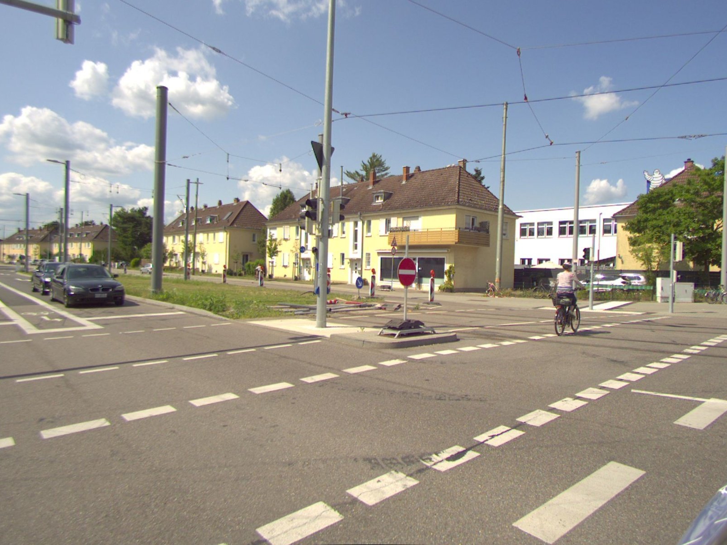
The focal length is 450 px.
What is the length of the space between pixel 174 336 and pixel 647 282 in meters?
28.7

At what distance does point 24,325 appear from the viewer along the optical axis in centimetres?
1130

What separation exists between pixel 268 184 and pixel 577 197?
17.2 metres

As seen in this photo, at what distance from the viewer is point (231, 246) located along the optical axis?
61.3m

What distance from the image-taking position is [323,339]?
9.13m

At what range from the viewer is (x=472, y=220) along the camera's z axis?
34850 mm

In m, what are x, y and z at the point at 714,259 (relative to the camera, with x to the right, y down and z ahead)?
(22.67, -0.85, 28.73)

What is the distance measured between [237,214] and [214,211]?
9121 mm

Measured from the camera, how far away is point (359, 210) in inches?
1637

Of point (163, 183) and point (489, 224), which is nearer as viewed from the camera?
point (163, 183)

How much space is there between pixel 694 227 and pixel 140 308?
98.5 feet

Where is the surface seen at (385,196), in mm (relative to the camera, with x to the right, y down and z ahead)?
(1953, -6597, 40451)

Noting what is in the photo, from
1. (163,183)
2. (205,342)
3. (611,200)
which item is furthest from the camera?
(611,200)

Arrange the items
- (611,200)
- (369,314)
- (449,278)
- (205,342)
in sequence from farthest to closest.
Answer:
1. (611,200)
2. (449,278)
3. (369,314)
4. (205,342)

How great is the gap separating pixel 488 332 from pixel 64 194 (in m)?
34.5

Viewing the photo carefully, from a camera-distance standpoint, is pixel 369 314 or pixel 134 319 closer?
pixel 134 319

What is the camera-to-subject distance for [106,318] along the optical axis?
12939 millimetres

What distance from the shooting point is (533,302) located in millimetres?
23825

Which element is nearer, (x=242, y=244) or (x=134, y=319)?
(x=134, y=319)

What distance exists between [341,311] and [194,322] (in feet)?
17.9

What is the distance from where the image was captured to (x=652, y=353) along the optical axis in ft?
27.3

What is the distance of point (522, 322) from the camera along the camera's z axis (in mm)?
13330

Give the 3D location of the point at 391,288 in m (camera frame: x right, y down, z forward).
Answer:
(2.05, 1.14, 32.74)
